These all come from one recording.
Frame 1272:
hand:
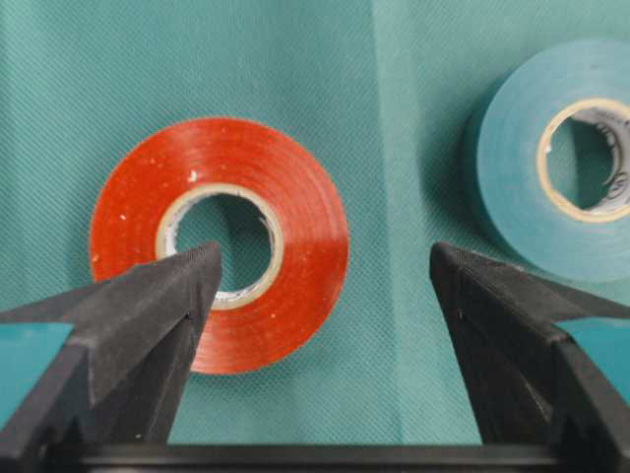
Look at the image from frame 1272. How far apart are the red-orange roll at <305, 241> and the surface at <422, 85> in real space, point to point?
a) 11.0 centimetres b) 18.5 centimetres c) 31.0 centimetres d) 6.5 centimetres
d) 6.5 centimetres
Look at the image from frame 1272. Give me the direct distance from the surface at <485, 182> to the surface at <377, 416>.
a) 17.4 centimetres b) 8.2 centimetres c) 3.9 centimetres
b) 8.2 centimetres
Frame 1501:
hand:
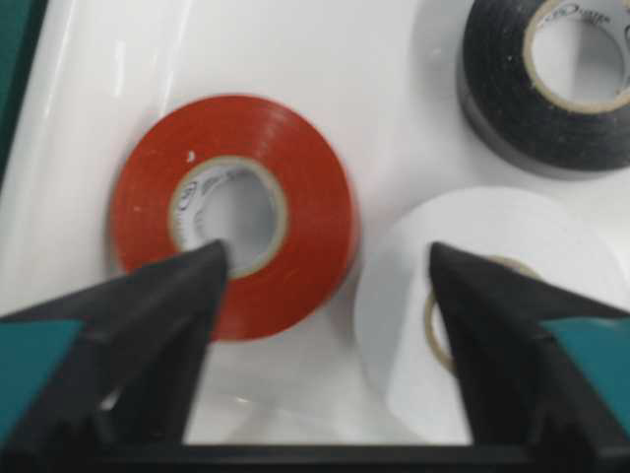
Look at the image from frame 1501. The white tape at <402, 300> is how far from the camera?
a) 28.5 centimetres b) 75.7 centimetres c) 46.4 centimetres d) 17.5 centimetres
d) 17.5 centimetres
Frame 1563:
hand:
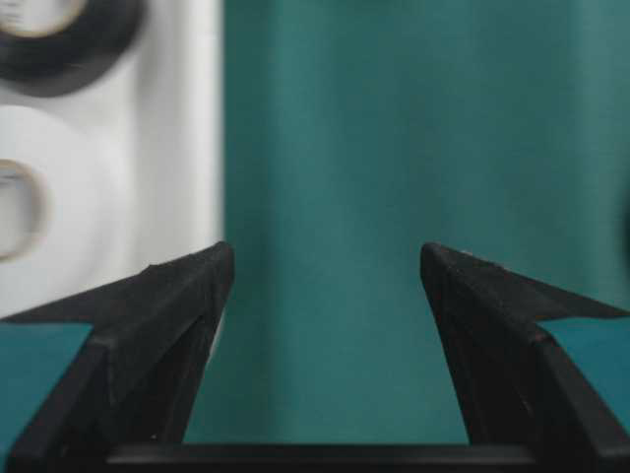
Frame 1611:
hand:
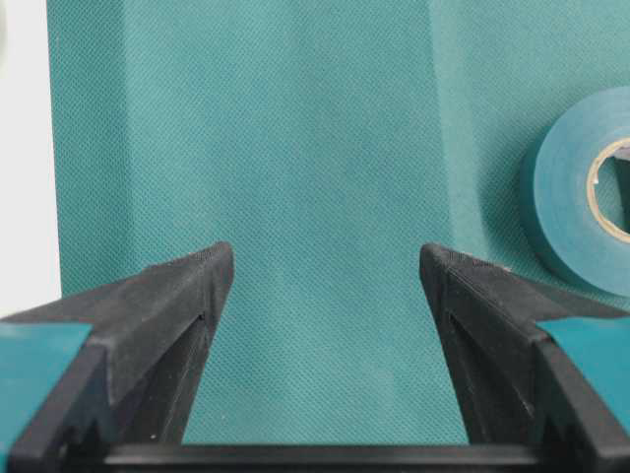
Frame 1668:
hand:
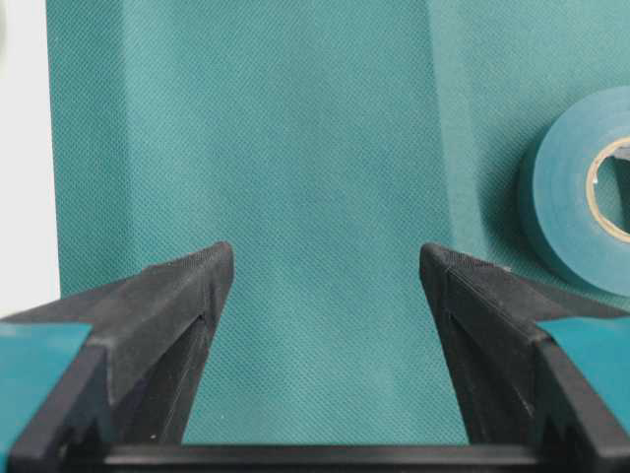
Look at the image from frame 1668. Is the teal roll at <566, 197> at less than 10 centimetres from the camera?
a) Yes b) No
b) No
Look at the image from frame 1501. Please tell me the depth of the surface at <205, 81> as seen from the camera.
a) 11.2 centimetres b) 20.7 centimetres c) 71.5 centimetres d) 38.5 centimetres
b) 20.7 centimetres
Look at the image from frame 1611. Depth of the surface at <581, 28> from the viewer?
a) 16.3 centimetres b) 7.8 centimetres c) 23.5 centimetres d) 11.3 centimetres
c) 23.5 centimetres
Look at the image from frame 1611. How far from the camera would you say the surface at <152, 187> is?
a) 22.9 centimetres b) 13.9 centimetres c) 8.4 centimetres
a) 22.9 centimetres
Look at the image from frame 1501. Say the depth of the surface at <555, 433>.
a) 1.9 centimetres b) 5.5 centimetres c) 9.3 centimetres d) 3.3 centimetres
c) 9.3 centimetres
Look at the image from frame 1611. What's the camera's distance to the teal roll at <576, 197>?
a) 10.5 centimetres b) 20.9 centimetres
b) 20.9 centimetres
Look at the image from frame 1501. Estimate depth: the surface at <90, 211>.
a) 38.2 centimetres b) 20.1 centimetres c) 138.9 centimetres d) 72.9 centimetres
b) 20.1 centimetres
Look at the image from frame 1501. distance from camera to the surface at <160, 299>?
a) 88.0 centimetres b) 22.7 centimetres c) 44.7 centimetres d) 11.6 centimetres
d) 11.6 centimetres
